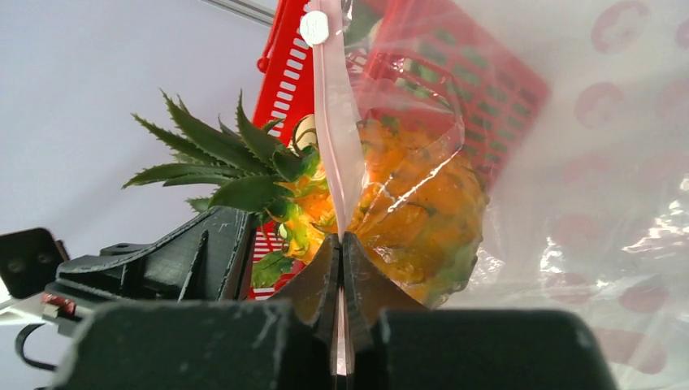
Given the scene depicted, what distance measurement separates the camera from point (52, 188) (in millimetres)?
657

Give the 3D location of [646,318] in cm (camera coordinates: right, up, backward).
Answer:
(25.2, -10.1, -29.1)

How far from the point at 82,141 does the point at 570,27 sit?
811 mm

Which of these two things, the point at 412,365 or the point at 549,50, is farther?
the point at 549,50

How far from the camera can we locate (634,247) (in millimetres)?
305

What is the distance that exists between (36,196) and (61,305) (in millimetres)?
614

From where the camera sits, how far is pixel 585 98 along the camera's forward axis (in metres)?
0.338

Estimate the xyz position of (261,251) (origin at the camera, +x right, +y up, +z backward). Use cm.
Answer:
(-14.1, -8.9, -58.5)

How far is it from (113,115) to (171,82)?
0.437ft

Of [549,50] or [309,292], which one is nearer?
[309,292]

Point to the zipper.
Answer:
(331, 138)

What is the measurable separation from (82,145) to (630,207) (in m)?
0.858

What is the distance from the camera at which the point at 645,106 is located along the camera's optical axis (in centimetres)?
30.6

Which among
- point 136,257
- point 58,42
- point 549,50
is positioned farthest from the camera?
point 58,42

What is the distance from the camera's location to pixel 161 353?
30 millimetres

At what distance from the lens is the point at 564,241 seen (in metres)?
0.342

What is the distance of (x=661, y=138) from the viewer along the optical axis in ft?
0.974

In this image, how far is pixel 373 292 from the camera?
8.4cm
